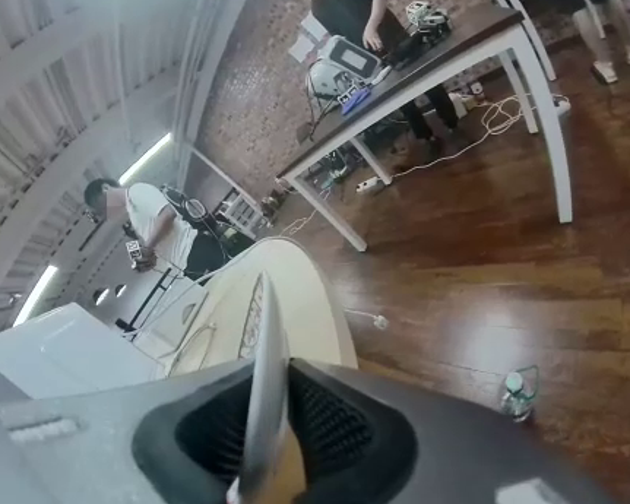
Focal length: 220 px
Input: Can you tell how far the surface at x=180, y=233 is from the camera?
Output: It's about 1.07 m away.
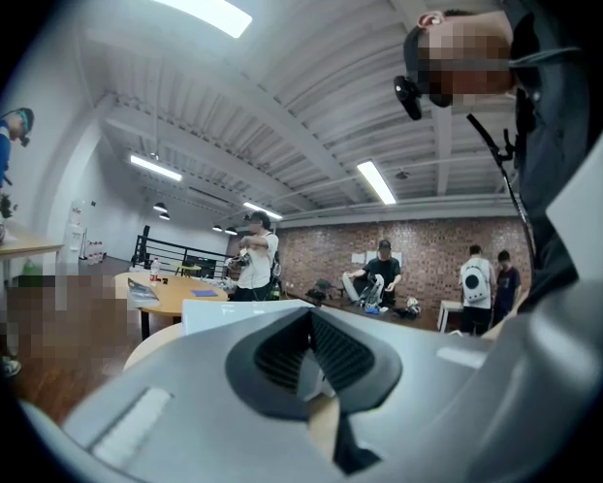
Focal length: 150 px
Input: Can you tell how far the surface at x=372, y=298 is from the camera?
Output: It's about 1.40 m away.
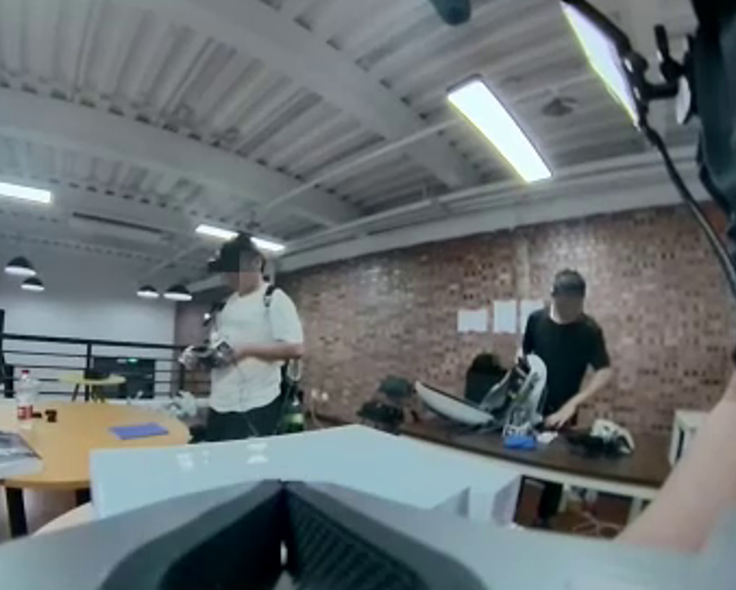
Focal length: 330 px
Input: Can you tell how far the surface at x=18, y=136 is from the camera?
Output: It's about 1.41 m away.
